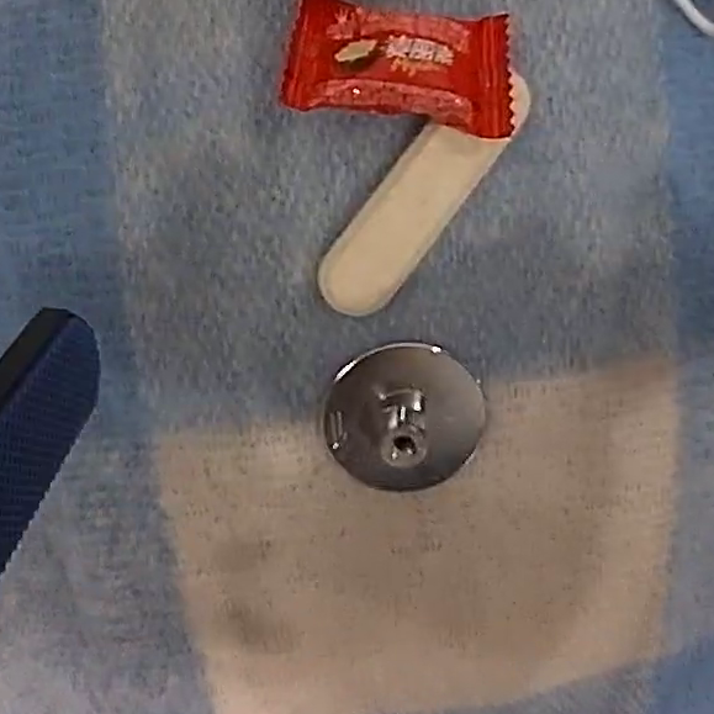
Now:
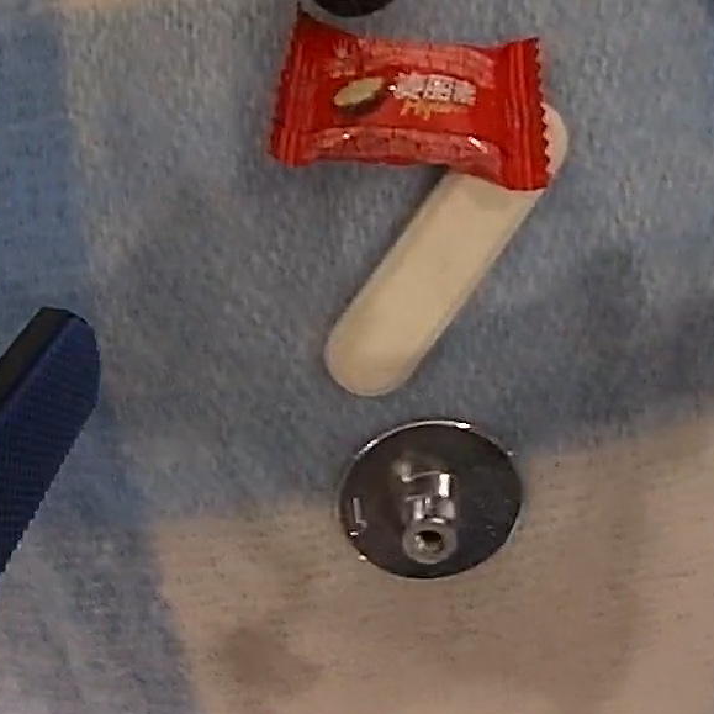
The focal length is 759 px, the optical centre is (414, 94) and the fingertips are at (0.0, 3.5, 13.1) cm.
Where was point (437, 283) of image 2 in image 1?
[415, 218]
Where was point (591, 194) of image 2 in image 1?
[549, 149]
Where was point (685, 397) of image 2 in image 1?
[629, 334]
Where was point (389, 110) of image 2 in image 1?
[381, 66]
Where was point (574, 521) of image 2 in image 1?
[530, 443]
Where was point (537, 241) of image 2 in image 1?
[501, 187]
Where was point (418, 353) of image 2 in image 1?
[397, 280]
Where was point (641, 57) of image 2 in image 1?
[596, 35]
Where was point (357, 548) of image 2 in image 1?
[337, 459]
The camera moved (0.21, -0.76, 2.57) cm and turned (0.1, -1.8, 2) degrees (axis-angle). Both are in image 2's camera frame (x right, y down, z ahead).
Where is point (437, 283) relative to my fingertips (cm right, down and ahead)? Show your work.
Same point in image 1: (415, 218)
Lens distortion: small
Corrected for the turn = (415, 218) rotated by (-0.1, 1.8, -2) degrees = (443, 219)
Shift in y = 219 - 283 = -64 px
Pixels from centre = 219 - 94 = 125 px
Depth = (focal length * move down - pixels from centre * move ahead) / shift = (759 * (-0.76) - 125 * 2.57) / (-64) = (-576.84 - 321.25) / (-64) = -898.09 / (-64) = 14.0 cm
Right of the camera = (x - centre x) * depth / focal length = (437 - 414) * 14.0 / 759 = 0.4 cm
Down from the camera = (y - centre y) * depth / focal length = (283 - 94) * 14.0 / 759 = 3.5 cm
From the fingertips = (right, down, depth) - fingertips = (0.4, 3.5, 14.0) - (0.0, 3.5, 13.1) = (0.4, 0.0, 0.9) cm
Would the fingertips close on that exact spot? maybe
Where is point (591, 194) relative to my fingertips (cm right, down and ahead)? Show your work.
Same point in image 1: (549, 149)
Lens distortion: small
Corrected for the turn = (549, 149) rotated by (-0.1, 1.8, -2) degrees = (576, 145)
Shift in y = 145 - 194 = -49 px
Pixels from centre = 145 - 94 = 51 px
Depth = (focal length * move down - pixels from centre * move ahead) / shift = (759 * (-0.76) - 51 * 2.57) / (-49) = (-576.84 - 131.07) / (-49) = -707.91 / (-49) = 14.4 cm
Right of the camera = (x - centre x) * depth / focal length = (591 - 414) * 14.4 / 759 = 3.4 cm
Down from the camera = (y - centre y) * depth / focal length = (194 - 94) * 14.4 / 759 = 1.9 cm
From the fingertips = (right, down, depth) - fingertips = (3.4, 1.9, 14.4) - (0.0, 3.5, 13.1) = (3.4, -1.6, 1.3) cm
Would the fingertips close on that exact spot? no
